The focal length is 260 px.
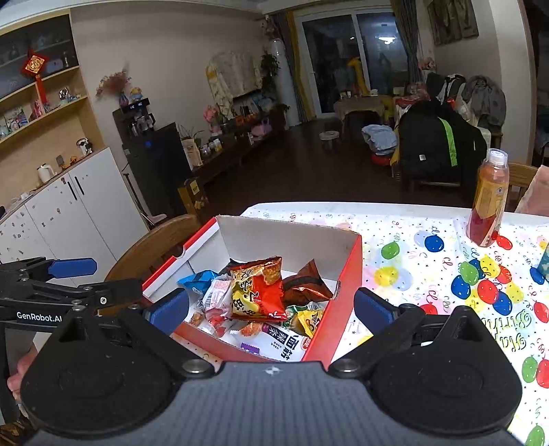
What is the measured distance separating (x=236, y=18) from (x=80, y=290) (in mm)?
4588

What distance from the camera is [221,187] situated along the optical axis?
9.233ft

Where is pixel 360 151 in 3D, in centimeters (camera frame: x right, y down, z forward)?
(103.3, -90.4, 279.5)

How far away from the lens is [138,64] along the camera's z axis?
6.394 ft

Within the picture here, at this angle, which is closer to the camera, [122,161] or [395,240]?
[395,240]

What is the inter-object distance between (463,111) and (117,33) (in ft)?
10.36

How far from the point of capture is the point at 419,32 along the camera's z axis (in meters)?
2.80

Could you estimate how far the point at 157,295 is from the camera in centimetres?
37.7

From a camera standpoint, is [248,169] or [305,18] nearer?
[248,169]

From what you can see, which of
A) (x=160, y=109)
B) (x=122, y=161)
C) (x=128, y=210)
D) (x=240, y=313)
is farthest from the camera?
(x=160, y=109)

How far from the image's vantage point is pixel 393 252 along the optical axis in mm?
439

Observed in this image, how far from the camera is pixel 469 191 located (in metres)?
1.46

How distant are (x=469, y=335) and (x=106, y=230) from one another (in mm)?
2094

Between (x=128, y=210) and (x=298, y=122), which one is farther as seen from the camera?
(x=298, y=122)

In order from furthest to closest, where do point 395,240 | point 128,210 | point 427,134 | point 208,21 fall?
1. point 208,21
2. point 128,210
3. point 427,134
4. point 395,240

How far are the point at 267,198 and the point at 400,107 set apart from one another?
64.57 inches

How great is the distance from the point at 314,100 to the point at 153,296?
16.173ft

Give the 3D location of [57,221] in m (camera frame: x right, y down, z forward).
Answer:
(-1.467, -0.055, 1.310)

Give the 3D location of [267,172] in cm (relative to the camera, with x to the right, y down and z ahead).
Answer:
(-5.3, -63.9, 287.3)

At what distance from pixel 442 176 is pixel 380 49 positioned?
335.6 cm

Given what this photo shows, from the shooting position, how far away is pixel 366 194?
2006mm

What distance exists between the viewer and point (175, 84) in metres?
2.45

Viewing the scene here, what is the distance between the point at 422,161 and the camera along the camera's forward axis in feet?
5.06
